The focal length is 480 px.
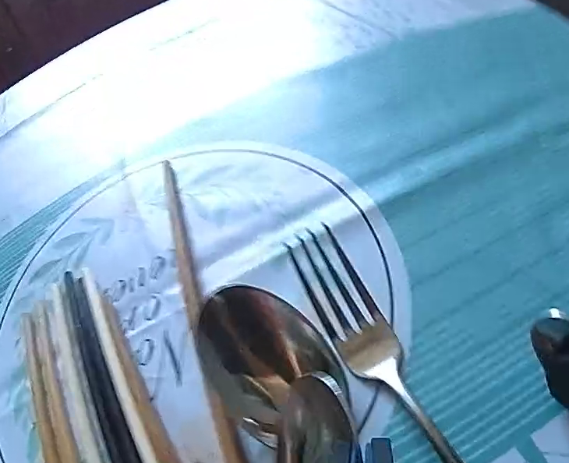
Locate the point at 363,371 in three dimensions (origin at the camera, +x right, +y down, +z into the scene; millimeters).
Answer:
(32, 57, 190)

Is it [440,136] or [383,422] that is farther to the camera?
[440,136]

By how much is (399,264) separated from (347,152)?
0.085 meters

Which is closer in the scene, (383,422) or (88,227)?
(383,422)

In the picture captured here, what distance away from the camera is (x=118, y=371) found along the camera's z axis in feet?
0.692

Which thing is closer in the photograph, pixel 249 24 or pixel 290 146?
pixel 290 146

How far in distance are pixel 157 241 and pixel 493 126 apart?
20.9cm

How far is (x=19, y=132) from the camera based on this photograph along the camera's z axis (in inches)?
15.42

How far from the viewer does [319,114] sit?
1.001 ft

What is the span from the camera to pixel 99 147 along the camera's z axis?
1.108 ft

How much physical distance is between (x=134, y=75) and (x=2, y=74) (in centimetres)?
67.7

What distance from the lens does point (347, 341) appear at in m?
0.202

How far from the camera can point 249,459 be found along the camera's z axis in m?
0.172

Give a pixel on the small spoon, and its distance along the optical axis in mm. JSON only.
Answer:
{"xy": [318, 424], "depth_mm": 166}

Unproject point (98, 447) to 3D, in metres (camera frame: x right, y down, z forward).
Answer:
(-0.087, 0.091, 0.189)

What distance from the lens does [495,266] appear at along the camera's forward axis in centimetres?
21.2

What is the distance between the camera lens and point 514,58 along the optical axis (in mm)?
317

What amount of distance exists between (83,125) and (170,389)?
25.0 cm
